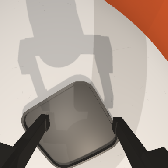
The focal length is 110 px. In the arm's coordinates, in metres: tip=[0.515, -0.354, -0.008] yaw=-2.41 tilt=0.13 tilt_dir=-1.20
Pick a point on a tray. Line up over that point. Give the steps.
Tray: at (73, 125)
Where the gripper would land: (80, 117)
Gap right in the image: about -0.011 m
Gap up in the image: about -0.015 m
Image right, in the arm's axes = (cos(yaw), sin(yaw)) = (cos(-2.41), sin(-2.41)) = (-0.744, -0.668)
Image up, in the arm's axes = (-sin(yaw), cos(yaw)) = (0.668, -0.744)
Move = gap right * image right + gap up * image up = -0.011 * (-0.744, -0.668) + (-0.015) * (0.668, -0.744) = (-0.002, 0.019) m
Goal = tip + move = (0.515, -0.354) + (-0.002, 0.019) = (0.513, -0.335) m
Distance to move = sqrt((-0.002)^2 + 0.019^2) = 0.019 m
Lined up before the move (within 0.02 m)? 0.019 < 0.02, so yes
